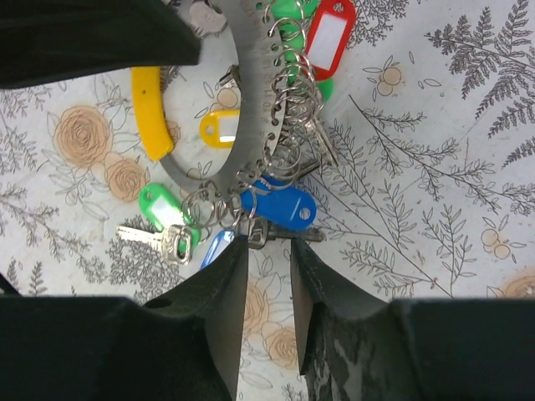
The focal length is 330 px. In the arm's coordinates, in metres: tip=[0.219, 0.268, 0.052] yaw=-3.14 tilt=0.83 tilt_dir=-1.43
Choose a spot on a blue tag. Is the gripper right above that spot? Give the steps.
Blue tag: pixel (280, 206)
Where the gripper would land: (280, 231)
Offset right in the picture ~ 0.001 m
Offset up in the picture ~ 0.015 m
Picture right, in the arm's axes = (cos(yaw), sin(yaw)) = (cos(-3.14), sin(-3.14)) = (-1.000, -0.002)
Picture up, in the arm's axes = (-sin(yaw), cos(yaw)) = (0.002, -1.000)
Move = offset right * picture right + offset up * picture up = 0.001 * (-1.000, -0.002) + 0.015 * (0.002, -1.000) = (-0.001, -0.015) m
Target = tip + move = (0.219, 0.268) + (-0.001, -0.015) = (0.218, 0.253) m
Distance to move = sqrt((-0.001)**2 + (-0.015)**2) = 0.015 m
Lined up (within 0.02 m)? 0.015 < 0.02, so yes
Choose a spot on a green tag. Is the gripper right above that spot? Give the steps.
Green tag: pixel (160, 209)
Where the gripper would land: (280, 231)
Offset right in the picture ~ -0.074 m
Offset up in the picture ~ 0.013 m
Picture right, in the arm's axes = (cos(yaw), sin(yaw)) = (cos(-3.14), sin(-3.14)) = (-1.000, -0.002)
Picture up, in the arm's axes = (-sin(yaw), cos(yaw)) = (0.002, -1.000)
Move = offset right * picture right + offset up * picture up = -0.074 * (-1.000, -0.002) + 0.013 * (0.002, -1.000) = (0.074, -0.013) m
Target = tip + move = (0.219, 0.268) + (0.074, -0.013) = (0.293, 0.255) m
Distance to move = sqrt(0.074**2 + (-0.013)**2) = 0.075 m
Lined up (within 0.02 m)? 0.075 >= 0.02, so no
